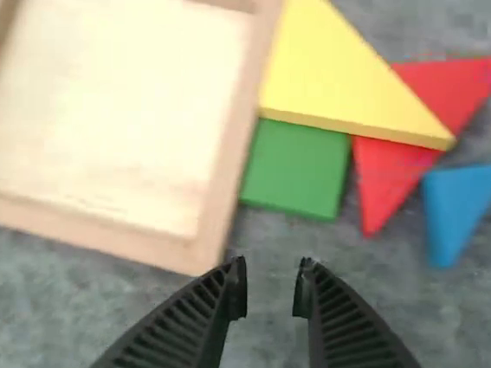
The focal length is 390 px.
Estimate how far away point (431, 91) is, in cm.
15.6
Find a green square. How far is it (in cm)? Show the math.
Position in the image: (296, 167)
Edges: (248, 159), (346, 179)
Size in pixels = sqrt((346 - 248)**2 + (179 - 159)**2) = 100 px
Real size ~ 3.7 cm
Depth = focal length * real size / size in pixels = 390 * 3.7 / 100 = 14.4 cm
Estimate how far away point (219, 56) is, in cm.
16.2
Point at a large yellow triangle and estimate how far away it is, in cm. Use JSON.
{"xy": [335, 73], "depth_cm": 15.6}
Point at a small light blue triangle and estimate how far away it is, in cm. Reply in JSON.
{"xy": [456, 203], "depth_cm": 14.1}
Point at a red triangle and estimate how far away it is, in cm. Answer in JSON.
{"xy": [452, 82], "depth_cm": 15.7}
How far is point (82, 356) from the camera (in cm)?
14.5
